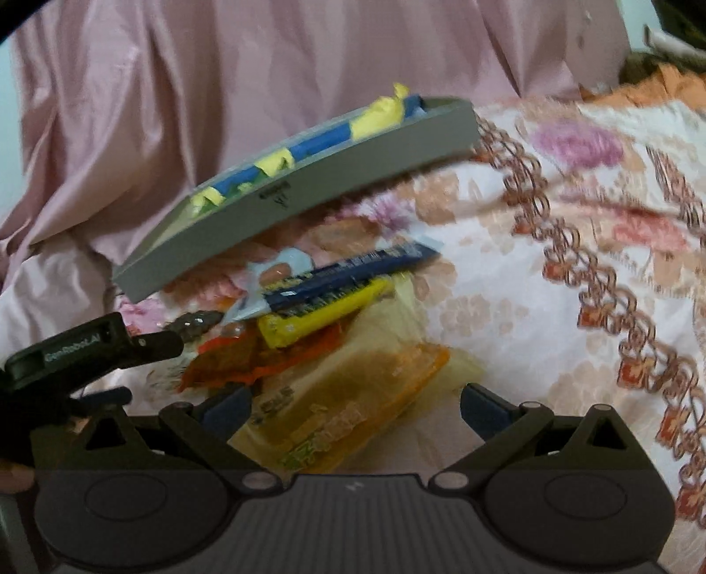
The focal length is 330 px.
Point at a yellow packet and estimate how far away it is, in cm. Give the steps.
Position in the image: (283, 327)
Endpoints: (262, 335), (393, 289)
Size in pixels = √((393 - 262)² + (335 - 289)²) = 139 px
True size ≈ 9.7 cm
Depth = focal length × true size / size in pixels = 330 × 9.7 / 139 = 23.0 cm
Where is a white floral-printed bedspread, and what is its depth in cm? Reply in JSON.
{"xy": [569, 276], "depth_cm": 19.7}
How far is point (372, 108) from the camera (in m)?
0.399
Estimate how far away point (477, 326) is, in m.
0.205
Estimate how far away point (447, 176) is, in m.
0.241
